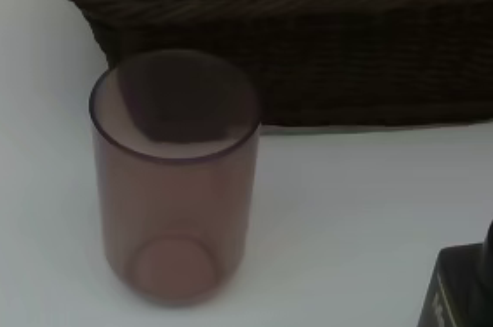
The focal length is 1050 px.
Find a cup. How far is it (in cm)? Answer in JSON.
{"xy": [175, 174], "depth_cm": 40.2}
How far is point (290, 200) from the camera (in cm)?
51.8
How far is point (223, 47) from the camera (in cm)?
48.1
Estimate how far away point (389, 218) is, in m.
0.513
